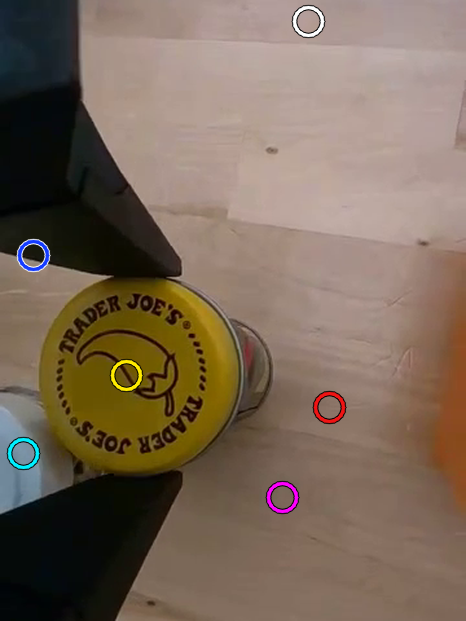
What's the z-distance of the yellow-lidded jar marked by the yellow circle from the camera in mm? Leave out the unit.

96

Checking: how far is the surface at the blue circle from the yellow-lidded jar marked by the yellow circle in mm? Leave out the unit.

32

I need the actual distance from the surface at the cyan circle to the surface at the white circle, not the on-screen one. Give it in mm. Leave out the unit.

230

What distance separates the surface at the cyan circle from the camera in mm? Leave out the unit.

99

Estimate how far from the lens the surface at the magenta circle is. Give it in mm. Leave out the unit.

187

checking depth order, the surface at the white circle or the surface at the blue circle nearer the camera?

surface at the blue circle

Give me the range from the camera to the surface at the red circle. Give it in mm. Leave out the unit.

189

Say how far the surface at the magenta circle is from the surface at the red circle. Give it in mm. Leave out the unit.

46

